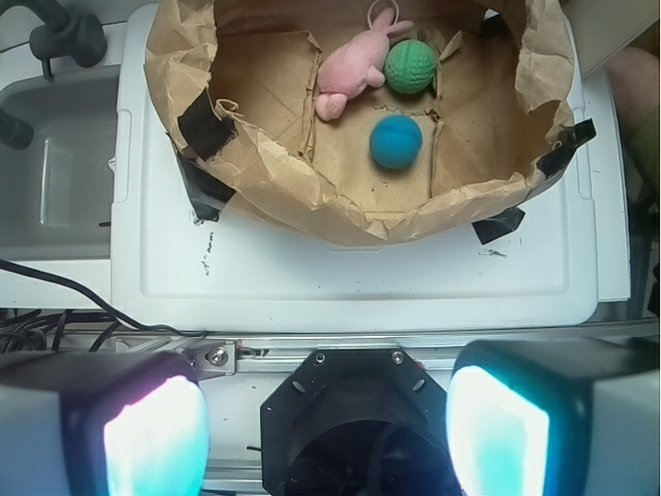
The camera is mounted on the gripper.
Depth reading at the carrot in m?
I don't see the carrot anywhere in the frame.

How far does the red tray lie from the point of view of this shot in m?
I can't see the red tray here.

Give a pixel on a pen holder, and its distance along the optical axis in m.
I can't tell, because I don't see any pen holder.

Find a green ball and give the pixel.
(410, 67)

